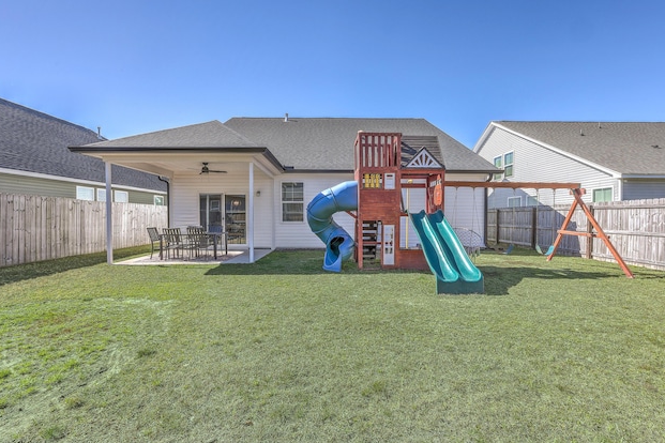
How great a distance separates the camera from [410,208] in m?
12.7

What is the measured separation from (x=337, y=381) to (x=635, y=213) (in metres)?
9.74

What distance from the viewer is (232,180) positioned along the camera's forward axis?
1247 centimetres

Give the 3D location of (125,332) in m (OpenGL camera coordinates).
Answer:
(-2.38, -1.27, -3.77)

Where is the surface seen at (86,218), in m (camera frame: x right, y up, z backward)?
(-8.32, 0.09, -11.04)

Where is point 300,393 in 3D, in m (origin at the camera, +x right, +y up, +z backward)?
(-0.24, -1.29, -2.47)

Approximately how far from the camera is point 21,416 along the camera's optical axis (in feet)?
7.23

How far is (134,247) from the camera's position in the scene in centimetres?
1371

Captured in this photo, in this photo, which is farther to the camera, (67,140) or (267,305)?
(67,140)

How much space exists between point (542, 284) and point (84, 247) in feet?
43.2

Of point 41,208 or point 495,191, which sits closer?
point 41,208

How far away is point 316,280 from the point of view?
6661mm

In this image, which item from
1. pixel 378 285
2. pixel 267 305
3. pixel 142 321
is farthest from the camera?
pixel 378 285

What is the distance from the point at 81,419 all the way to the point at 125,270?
662cm

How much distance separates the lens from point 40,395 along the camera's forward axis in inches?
97.0

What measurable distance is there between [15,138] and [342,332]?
15900mm

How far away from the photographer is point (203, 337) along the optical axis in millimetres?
3595

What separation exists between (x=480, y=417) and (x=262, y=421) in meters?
1.43

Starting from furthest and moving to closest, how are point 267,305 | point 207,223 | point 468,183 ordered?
point 207,223
point 468,183
point 267,305

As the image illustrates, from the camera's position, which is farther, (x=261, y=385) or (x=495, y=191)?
(x=495, y=191)

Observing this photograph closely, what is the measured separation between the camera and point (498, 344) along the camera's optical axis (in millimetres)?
3400

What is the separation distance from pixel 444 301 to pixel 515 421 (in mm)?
2977

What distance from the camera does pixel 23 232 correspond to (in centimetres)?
878
